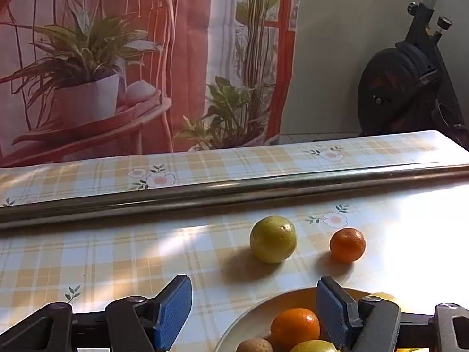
Question: Would the exercise bike at (406, 91) lead if the exercise bike at (406, 91) and the orange at (346, 243) got reeled in toward the camera together?
Answer: no

Question: Which way would a fan aimed from the long metal pole at (291, 185) at the exercise bike at (406, 91) push the air, right or left as seen by the camera?
Answer: right

Question: If the arm picks up objects in order from the right of the image to the left, which does it grab first, the exercise bike at (406, 91) or the long metal pole at (291, 185)?
Answer: the exercise bike

Question: If this photo were printed as a transparency, would the orange at (346, 243) appear on the right or left when viewed face-down?
Answer: left

